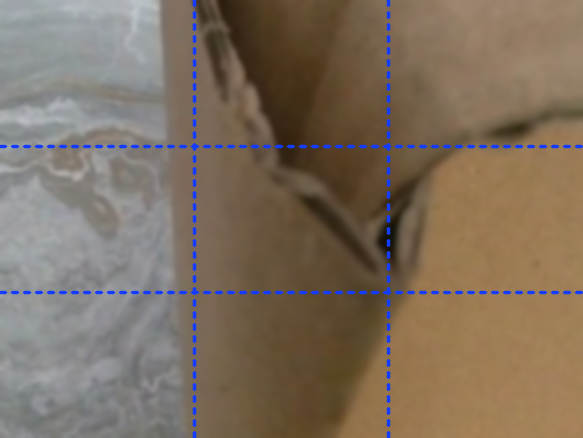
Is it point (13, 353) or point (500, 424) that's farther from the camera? Point (13, 353) is the farther one.
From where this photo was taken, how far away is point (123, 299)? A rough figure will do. Roughly 23cm from the viewpoint.
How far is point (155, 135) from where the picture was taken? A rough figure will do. Somewhere near 28cm.
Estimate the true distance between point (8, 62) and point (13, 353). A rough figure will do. Around 13cm.
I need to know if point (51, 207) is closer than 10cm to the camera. No
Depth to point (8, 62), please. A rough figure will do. Looks like 29cm.
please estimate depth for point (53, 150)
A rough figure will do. Close to 26cm.
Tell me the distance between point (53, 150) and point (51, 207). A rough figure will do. It's about 3cm.
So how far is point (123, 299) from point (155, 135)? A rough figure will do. I'd say 7cm.
